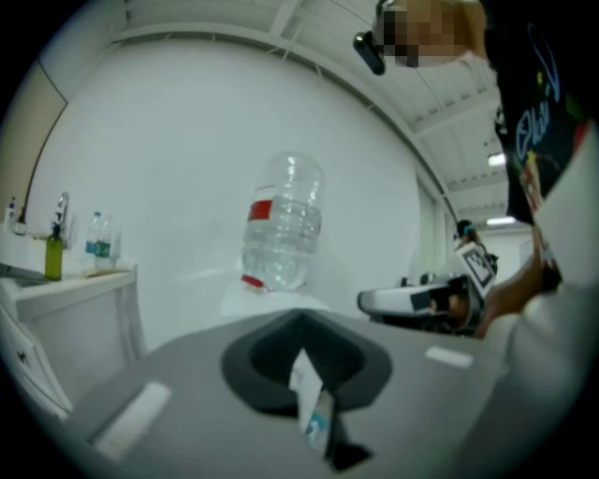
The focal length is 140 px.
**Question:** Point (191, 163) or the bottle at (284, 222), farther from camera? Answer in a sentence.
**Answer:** Seen from the camera, of point (191, 163) and the bottle at (284, 222) the further one is point (191, 163).

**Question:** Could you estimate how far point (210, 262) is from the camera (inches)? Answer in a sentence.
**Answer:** In this image, the depth of point (210, 262) is roughly 20.8 in.

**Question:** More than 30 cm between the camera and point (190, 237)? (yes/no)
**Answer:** yes

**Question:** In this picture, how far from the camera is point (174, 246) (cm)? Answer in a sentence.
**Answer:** The estimated depth of point (174, 246) from the camera is 46.9 cm.

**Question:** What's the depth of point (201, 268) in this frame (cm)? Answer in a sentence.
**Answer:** From where the picture was taken, point (201, 268) is about 51.2 cm away.

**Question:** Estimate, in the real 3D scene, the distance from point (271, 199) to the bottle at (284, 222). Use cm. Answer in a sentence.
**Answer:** Between point (271, 199) and the bottle at (284, 222), the distance is 7.4 cm.

